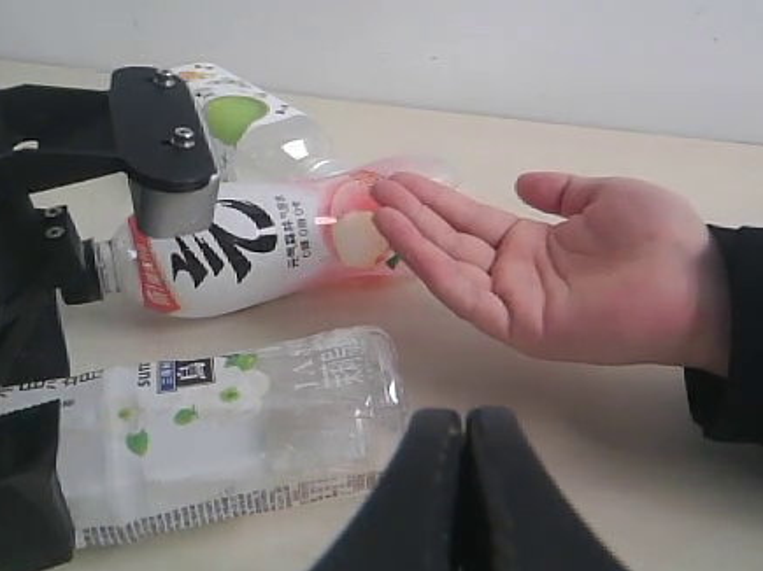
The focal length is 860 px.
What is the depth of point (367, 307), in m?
0.469
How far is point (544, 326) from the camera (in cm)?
33.4
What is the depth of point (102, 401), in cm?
31.7
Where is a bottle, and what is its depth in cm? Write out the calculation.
Position in the image: (199, 440)
Opposite edges: (186, 360), (218, 522)
Span in the image = √((218 - 186)² + (522 - 360)²) = 165 px
Actual span ≈ 6.2 cm
Depth = focal length · actual span / span in the image = 860 · 6.2 / 165 = 32.3 cm
